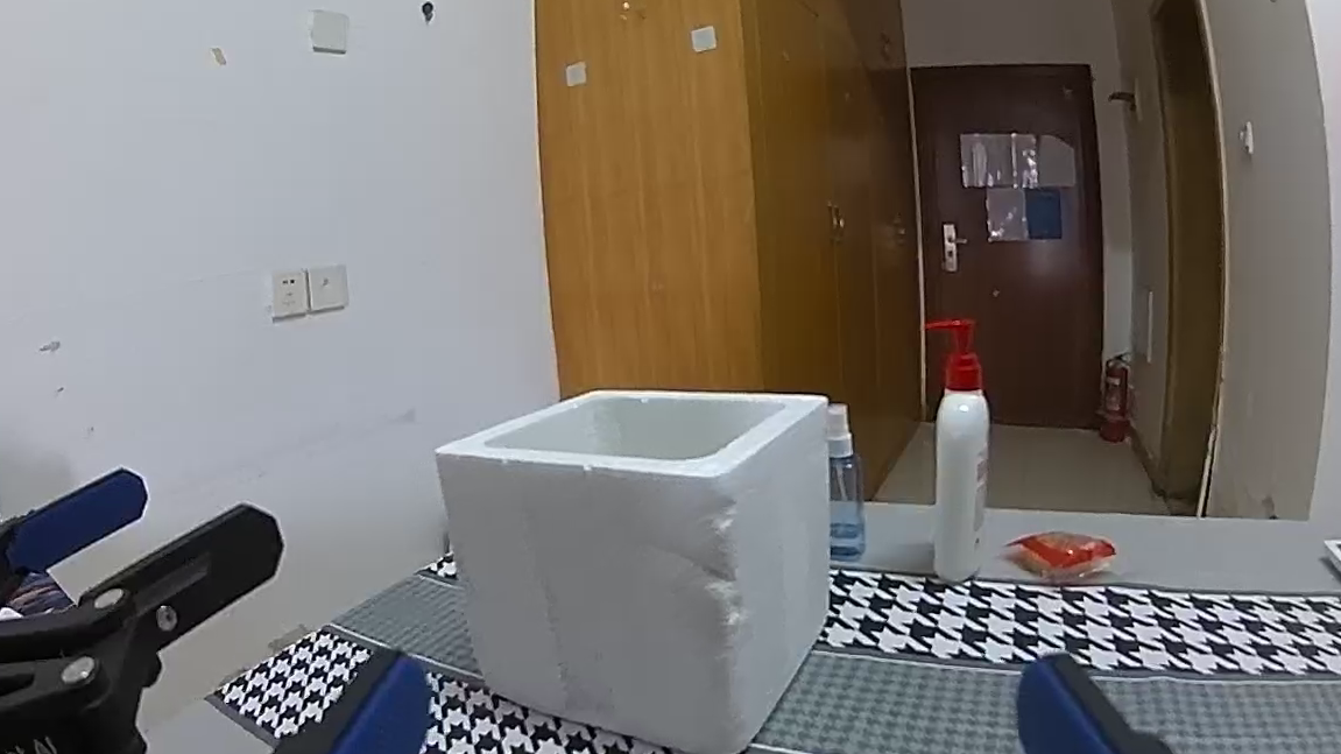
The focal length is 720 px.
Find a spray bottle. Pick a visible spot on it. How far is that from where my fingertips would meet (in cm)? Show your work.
Where the fingertips would meet: pixel (727, 647), depth ≈ 12.9 cm
Spray bottle: pixel (962, 428), depth ≈ 50.8 cm
Ahead = object depth - fingertip depth = 50.8 - 12.9 = 37.9 cm
Right of the fingertips ≈ 17.7 cm
Down from the fingertips ≈ -5.3 cm
Straight-line distance = √(ahead² + right² + down²) = √(37.9² + 17.7² + (-5.3)²) = 42.2 cm
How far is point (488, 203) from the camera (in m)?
1.600
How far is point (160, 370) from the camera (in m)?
0.893
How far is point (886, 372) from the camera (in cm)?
308.1
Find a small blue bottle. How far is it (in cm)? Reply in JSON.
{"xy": [852, 501], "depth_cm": 59.6}
